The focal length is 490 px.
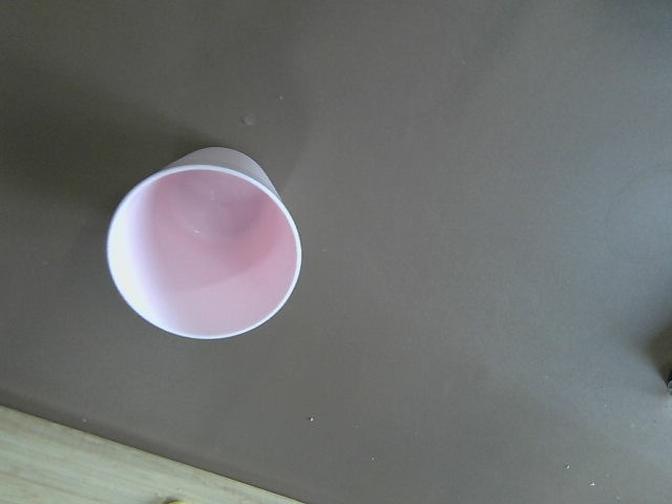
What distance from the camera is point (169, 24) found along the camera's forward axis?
233mm

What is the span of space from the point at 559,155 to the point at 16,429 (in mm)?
373

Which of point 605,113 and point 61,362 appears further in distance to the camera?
point 61,362

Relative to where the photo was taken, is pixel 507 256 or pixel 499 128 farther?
pixel 507 256

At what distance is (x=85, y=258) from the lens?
0.28m

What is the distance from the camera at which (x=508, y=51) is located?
0.26 metres

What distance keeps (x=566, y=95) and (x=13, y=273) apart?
32.8 cm

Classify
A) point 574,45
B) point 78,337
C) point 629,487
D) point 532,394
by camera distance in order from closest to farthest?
1. point 574,45
2. point 78,337
3. point 532,394
4. point 629,487

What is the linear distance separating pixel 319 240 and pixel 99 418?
192mm

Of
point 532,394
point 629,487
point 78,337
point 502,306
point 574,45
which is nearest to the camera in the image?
point 574,45

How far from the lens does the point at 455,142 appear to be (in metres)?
0.28

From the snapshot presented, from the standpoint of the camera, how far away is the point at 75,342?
0.975 feet

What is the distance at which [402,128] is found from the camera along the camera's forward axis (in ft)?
0.88

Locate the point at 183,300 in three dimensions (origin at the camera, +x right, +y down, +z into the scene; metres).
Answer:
(-0.071, 0.023, 0.223)

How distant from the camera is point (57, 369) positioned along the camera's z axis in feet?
0.99

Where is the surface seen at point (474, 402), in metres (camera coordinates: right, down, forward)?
(0.102, 0.114, 0.363)

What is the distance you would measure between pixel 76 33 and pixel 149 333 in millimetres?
171

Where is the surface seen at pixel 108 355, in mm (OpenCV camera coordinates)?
(-143, 66, 304)

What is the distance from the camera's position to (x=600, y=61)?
26.8cm

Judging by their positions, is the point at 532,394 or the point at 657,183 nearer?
the point at 657,183

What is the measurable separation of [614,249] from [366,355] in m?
0.18

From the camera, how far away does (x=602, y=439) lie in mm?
400

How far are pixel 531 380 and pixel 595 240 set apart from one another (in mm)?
115
